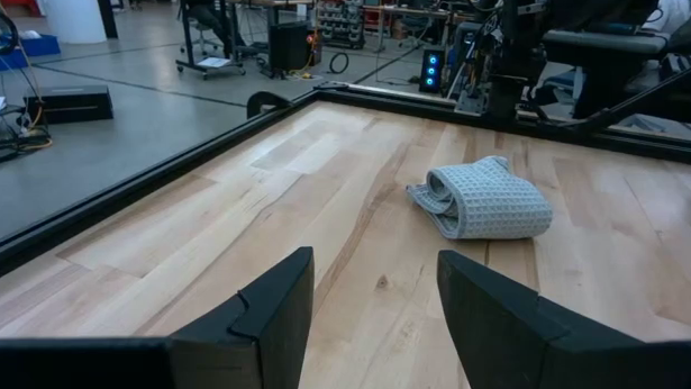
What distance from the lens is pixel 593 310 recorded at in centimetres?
30.6

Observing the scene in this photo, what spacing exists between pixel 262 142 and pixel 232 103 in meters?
2.189

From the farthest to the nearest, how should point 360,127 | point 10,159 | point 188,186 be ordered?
point 10,159 → point 360,127 → point 188,186

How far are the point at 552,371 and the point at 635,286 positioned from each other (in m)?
0.355

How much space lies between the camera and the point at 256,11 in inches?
146.58

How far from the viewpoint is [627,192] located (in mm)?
468

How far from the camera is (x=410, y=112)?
0.690 metres

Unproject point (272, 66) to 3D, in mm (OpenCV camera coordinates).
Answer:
(-655, -1140, 3265)

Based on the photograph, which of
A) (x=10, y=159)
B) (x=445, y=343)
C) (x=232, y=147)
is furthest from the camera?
(x=10, y=159)

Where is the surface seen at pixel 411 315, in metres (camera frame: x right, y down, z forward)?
(0.053, 0.097, 0.289)

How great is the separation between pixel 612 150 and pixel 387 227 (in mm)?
460

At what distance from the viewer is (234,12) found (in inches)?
130.76

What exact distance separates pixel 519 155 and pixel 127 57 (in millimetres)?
3763

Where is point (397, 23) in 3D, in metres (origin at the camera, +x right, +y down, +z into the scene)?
(0.546, -1.815, 3.874)

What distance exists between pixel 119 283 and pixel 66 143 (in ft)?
7.381

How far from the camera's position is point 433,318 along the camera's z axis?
28.7 cm

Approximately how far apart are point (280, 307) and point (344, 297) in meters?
0.240

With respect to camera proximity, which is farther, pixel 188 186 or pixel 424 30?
pixel 424 30

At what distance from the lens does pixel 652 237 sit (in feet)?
1.257

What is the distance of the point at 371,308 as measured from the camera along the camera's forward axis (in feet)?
0.960

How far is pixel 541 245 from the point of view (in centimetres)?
37.2

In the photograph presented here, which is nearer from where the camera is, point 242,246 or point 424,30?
point 242,246

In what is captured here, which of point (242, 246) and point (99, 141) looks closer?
point (242, 246)
